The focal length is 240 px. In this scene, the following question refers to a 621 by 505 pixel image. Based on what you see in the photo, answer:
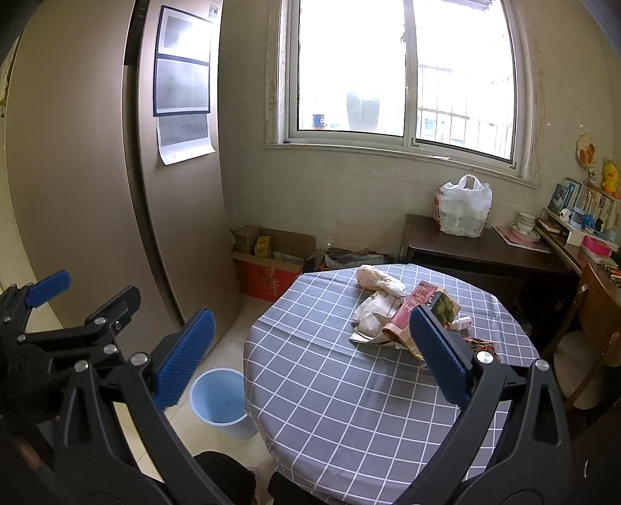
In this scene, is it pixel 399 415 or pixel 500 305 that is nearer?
pixel 399 415

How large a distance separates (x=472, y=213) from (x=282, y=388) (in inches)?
40.02

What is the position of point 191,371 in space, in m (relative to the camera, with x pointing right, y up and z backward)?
(-0.051, -0.054, -0.079)

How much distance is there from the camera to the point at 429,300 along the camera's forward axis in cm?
37.7

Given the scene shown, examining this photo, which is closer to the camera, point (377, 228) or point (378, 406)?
point (378, 406)

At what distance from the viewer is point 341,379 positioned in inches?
12.64

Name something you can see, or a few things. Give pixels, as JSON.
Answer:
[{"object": "trash", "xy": [392, 311]}]

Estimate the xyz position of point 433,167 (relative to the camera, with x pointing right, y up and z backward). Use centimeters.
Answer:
(60.9, 36.9, -106.7)

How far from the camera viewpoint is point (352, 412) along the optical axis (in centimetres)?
26.8

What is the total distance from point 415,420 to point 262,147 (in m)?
1.417

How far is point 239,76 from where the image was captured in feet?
3.808

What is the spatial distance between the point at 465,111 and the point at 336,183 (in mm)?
877

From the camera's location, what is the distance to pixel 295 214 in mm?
1443

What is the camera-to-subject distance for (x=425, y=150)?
1.124 metres

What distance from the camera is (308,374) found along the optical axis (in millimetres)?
330

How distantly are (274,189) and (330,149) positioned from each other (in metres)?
0.420

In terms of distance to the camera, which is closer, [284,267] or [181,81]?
[181,81]

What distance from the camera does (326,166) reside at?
1257 millimetres
